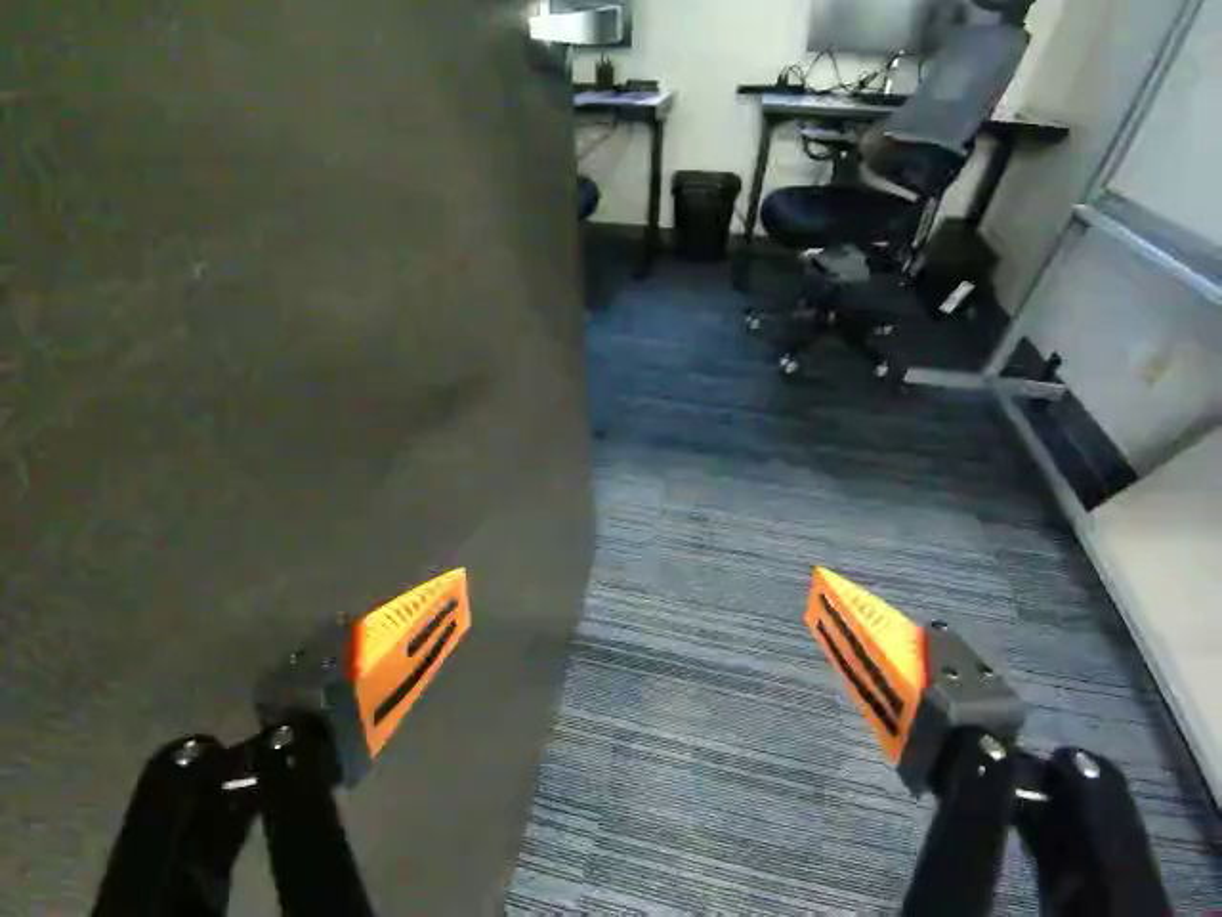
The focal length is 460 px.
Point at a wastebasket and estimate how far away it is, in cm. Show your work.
Location: (705, 213)
Edges: (674, 216), (730, 216)
Size in the image = 730 - 674 = 56 px
Actual size ~ 29.9 cm
Depth = focal length * actual size / size in the image = 460 * 29.9 / 56 = 245.6 cm
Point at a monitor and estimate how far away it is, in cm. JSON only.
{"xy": [869, 25], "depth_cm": 188.5}
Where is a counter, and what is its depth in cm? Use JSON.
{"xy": [820, 107], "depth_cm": 180.8}
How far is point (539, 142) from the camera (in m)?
0.481
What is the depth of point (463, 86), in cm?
32.4
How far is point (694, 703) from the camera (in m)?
0.928
